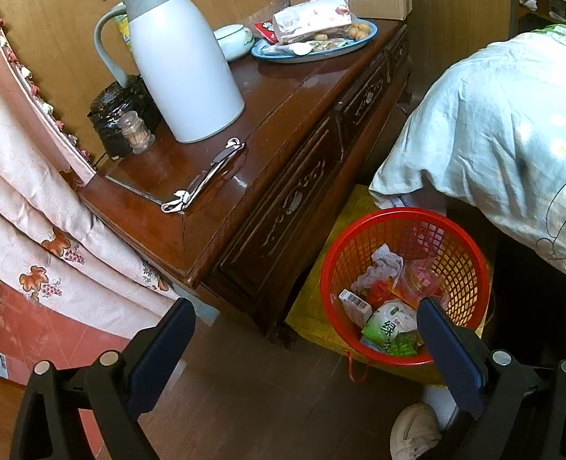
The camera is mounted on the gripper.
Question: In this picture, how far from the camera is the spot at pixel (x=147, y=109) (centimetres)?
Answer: around 48.9 centimetres

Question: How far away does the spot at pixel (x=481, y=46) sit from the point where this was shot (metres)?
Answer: around 0.656 metres

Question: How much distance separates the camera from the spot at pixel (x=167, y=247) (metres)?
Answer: around 0.316 metres

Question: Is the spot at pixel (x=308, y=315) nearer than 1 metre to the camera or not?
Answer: yes

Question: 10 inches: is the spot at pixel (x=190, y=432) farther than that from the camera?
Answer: yes

